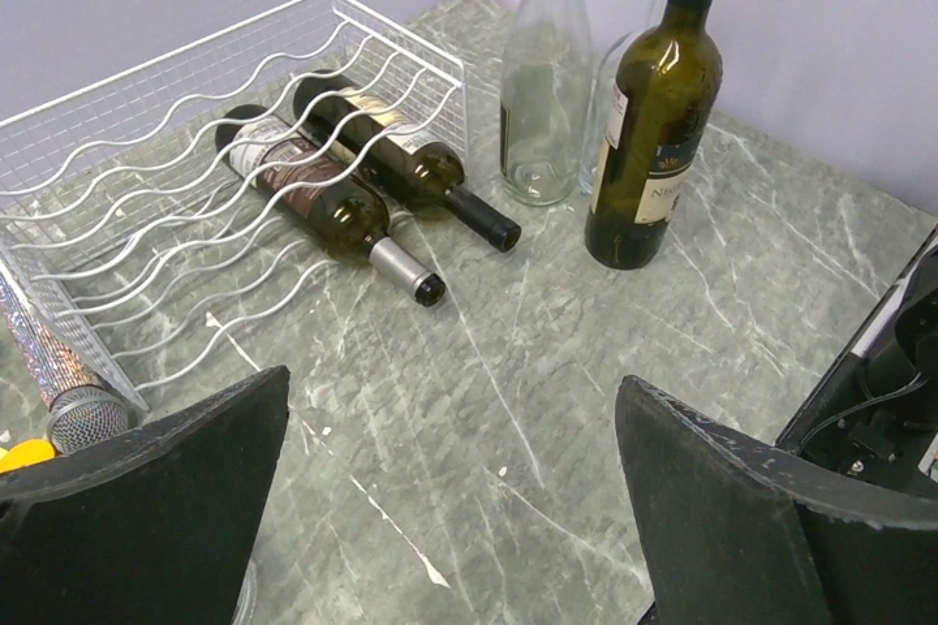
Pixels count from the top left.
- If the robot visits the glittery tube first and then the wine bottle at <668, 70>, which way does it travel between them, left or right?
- right
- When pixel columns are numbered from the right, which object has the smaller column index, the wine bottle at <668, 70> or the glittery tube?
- the wine bottle
